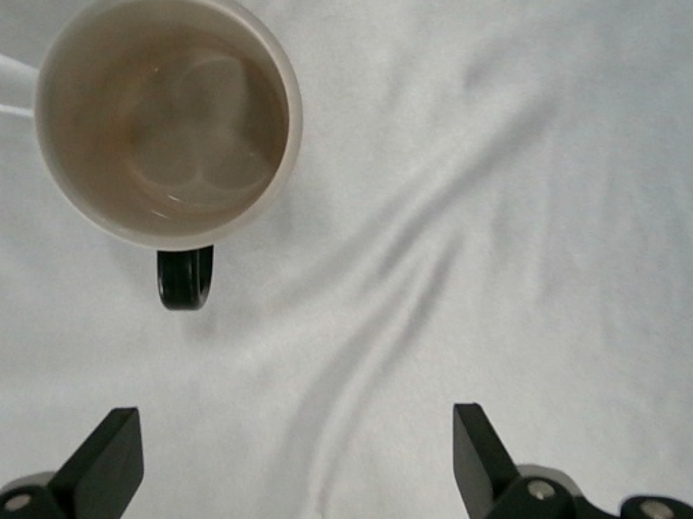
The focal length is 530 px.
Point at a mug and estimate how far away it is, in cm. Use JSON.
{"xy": [170, 107], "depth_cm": 25.6}
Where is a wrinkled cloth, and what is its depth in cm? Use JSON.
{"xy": [517, 221], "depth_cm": 28.8}
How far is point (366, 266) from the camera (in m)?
0.280
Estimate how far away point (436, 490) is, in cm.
29.9
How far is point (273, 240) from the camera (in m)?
0.273
